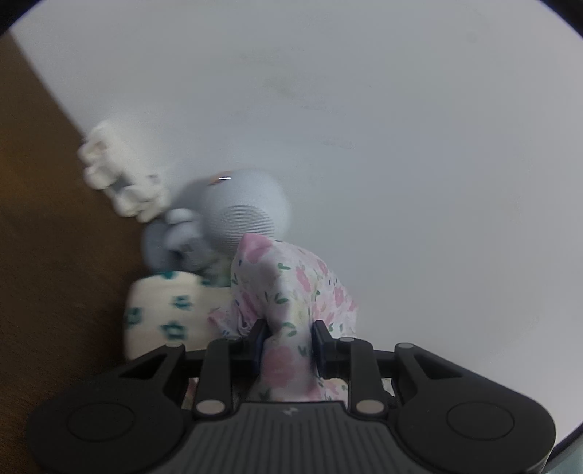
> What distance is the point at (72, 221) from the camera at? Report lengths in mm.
Estimated at 157 millimetres.
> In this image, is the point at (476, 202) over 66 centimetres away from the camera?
No.
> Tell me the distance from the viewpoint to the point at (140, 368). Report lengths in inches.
Roughly 2.9 inches from the viewpoint.
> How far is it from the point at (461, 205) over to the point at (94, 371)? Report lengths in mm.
I get 443 millimetres.
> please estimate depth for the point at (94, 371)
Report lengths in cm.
About 13.1 centimetres from the camera.
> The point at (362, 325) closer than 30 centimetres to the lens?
No.
